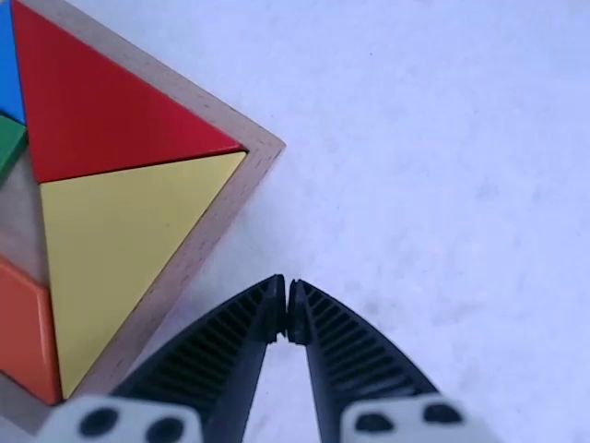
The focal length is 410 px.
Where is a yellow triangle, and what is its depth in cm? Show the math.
Position in the image: (115, 225)
Edge pixels: (42, 192), (156, 276)
Size in the image = √((156 − 42)² + (276 − 192)²) = 142 px
Actual size ≈ 4.7 cm
Depth = focal length × actual size ÷ size in the image = 410 × 4.7 ÷ 142 = 13.6 cm
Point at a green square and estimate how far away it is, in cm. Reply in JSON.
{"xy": [13, 133], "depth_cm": 14.0}
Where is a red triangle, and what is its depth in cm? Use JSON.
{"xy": [97, 120], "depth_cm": 14.4}
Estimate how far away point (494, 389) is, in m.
0.155
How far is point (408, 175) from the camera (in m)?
0.164
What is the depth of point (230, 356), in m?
0.093
